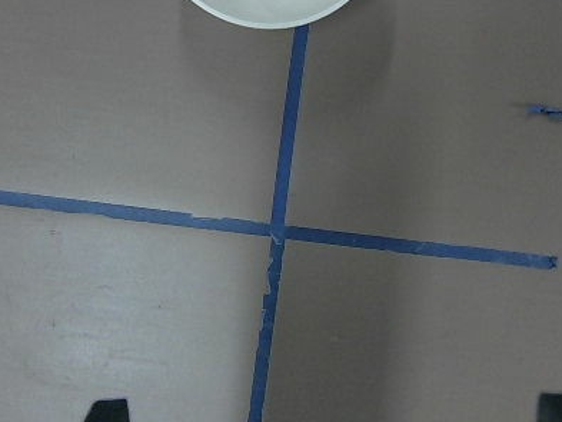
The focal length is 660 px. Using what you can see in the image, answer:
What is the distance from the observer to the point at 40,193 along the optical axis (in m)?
0.469

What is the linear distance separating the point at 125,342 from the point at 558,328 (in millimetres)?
317

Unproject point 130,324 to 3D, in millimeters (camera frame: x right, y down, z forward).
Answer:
(-108, 81, 482)

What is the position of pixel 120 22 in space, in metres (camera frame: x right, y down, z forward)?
(-0.112, -0.133, 0.458)

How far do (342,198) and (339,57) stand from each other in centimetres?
10.0

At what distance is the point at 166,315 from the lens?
1.582 feet

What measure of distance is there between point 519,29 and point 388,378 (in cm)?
27.0

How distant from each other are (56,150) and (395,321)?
272mm

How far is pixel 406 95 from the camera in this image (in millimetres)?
472

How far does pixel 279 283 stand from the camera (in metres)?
0.483

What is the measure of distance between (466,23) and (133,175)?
261 millimetres

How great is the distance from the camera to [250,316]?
485 mm

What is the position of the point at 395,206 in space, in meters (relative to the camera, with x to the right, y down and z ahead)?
(0.083, -0.003, 0.481)

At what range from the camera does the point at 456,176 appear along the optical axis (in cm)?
48.0

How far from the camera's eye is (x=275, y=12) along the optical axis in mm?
433

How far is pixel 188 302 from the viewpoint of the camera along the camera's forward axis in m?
0.482

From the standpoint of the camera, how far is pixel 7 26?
17.94 inches

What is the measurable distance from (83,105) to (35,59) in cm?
4.6
